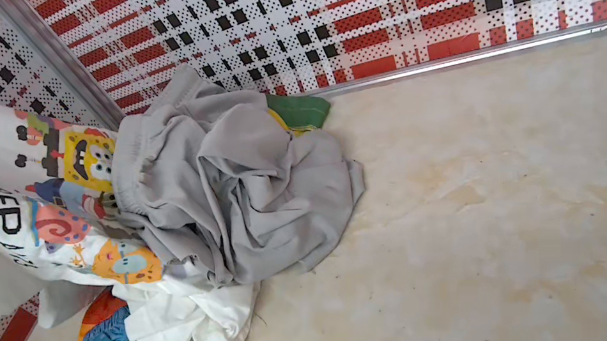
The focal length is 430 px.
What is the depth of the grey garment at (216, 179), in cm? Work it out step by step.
Actual size: about 27.6 cm
Edge pixels: (119, 130), (338, 240)
Size in the image = sqrt((338 - 119)^2 + (240 - 130)^2) = 245 px
Distance = focal length * actual size / size in the image = 430 * 27.6 / 245 = 48.4 cm
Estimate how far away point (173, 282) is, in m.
0.427
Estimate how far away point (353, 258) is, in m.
0.450
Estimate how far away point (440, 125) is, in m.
0.506
